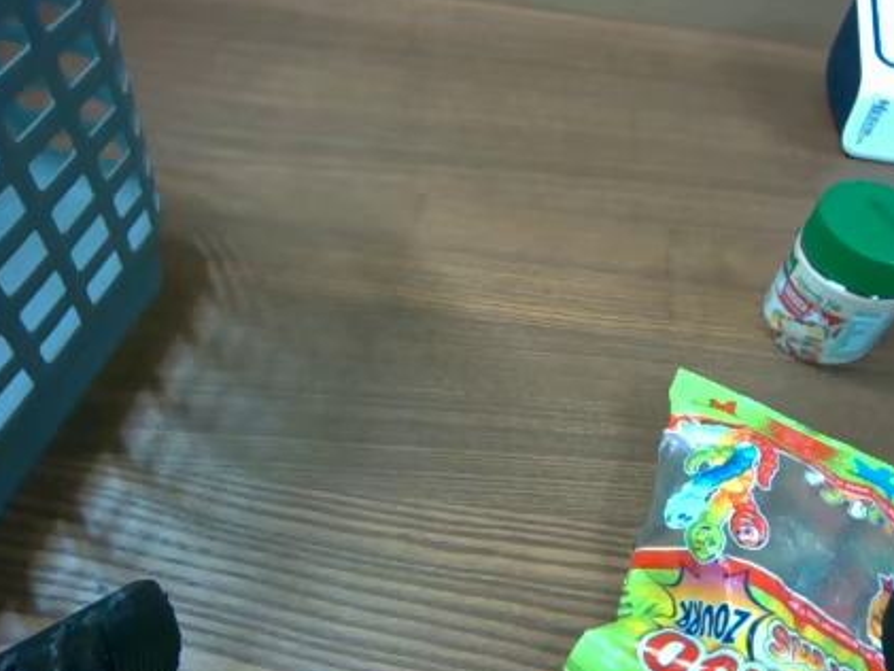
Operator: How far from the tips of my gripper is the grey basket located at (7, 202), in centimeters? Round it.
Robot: I estimate 27 centimeters.
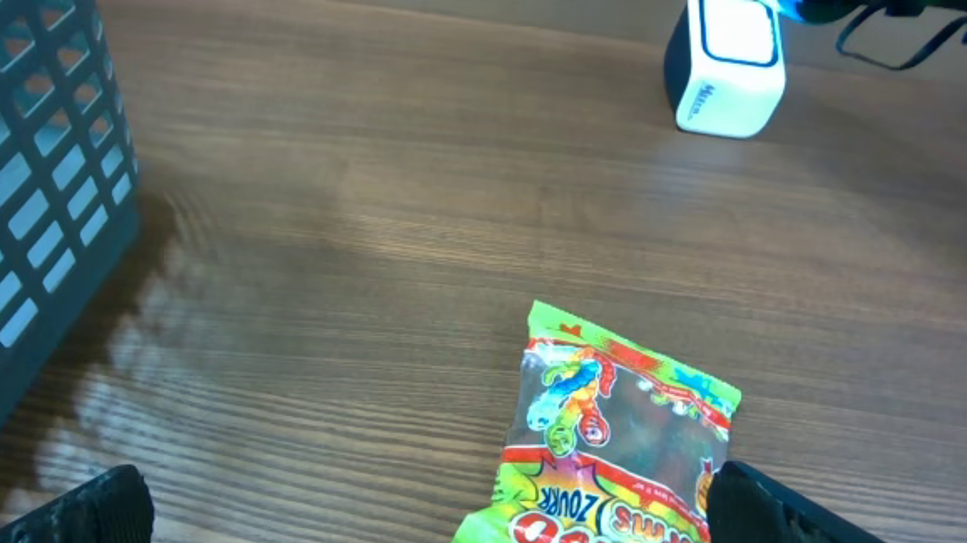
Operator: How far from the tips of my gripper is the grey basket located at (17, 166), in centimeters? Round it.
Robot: I estimate 26 centimeters.
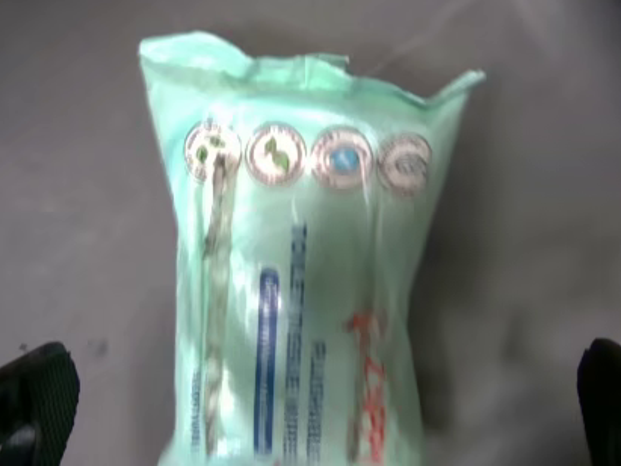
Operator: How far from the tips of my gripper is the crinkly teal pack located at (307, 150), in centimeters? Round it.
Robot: I estimate 4 centimeters.
